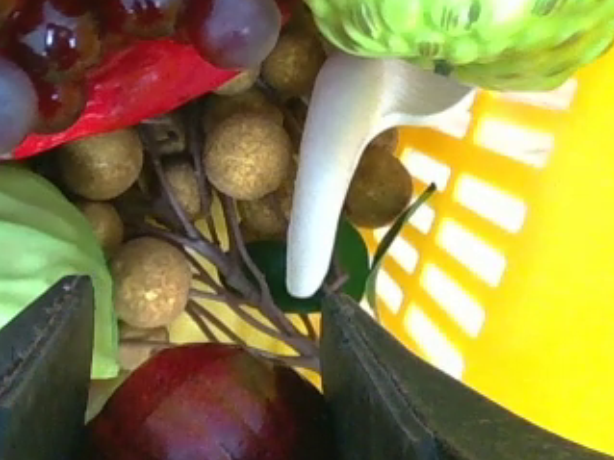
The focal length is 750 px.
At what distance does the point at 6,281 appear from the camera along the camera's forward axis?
164 mm

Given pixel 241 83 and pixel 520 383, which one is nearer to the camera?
pixel 520 383

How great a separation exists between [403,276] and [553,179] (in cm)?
7.5

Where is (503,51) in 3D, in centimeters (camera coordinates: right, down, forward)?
(4.0, -3.7, 16.0)

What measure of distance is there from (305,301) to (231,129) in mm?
57

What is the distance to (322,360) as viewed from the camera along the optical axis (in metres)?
0.146

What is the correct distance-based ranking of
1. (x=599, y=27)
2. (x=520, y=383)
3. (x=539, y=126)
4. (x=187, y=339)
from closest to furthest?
1. (x=599, y=27)
2. (x=520, y=383)
3. (x=539, y=126)
4. (x=187, y=339)

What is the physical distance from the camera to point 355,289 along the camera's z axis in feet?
0.771

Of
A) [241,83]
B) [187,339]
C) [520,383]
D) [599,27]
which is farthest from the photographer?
[187,339]

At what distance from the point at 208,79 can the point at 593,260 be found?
10.1 centimetres

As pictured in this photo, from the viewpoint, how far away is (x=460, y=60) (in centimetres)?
16.3

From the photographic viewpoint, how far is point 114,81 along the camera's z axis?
0.177 meters

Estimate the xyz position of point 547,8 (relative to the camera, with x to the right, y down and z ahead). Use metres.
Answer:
(0.046, -0.043, 0.150)

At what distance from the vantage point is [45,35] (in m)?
0.136

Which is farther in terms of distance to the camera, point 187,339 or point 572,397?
point 187,339

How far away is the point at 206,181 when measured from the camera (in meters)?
0.244

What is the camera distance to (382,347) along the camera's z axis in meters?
0.112

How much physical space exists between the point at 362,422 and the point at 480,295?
0.108 m

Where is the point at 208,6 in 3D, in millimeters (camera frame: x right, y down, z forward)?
(-20, -46, 153)

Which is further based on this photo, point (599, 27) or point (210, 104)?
point (210, 104)

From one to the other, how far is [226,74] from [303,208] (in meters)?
0.047

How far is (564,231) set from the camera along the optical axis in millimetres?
181

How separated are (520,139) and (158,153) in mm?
108
